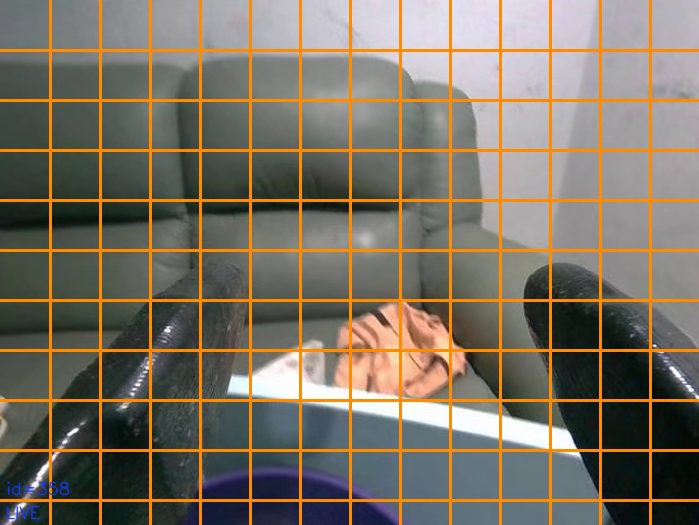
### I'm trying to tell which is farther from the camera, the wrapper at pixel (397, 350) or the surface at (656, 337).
The wrapper at pixel (397, 350).

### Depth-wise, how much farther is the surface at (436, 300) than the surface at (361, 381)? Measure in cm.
14.1 centimetres.

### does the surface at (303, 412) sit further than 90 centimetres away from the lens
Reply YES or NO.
NO.

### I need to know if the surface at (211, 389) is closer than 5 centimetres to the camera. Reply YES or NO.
NO.

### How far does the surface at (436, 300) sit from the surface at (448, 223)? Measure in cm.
19.9 centimetres.

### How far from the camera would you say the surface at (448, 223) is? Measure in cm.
102.1 centimetres.

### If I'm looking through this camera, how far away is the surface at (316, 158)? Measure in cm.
93.6 centimetres.

